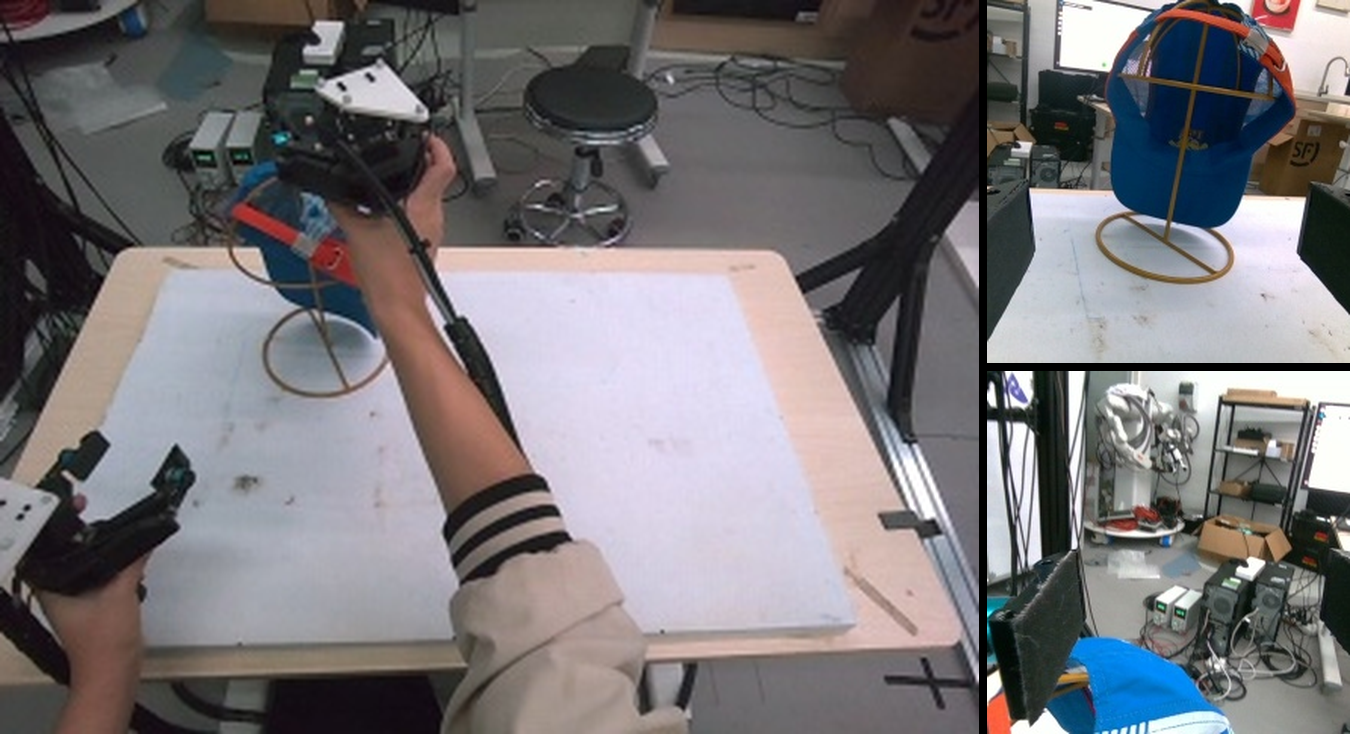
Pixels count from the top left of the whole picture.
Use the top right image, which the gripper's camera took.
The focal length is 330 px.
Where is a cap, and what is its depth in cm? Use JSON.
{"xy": [1192, 151], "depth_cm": 37.4}
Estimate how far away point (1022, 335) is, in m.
0.228
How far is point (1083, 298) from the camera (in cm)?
27.3
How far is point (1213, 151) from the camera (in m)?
0.375
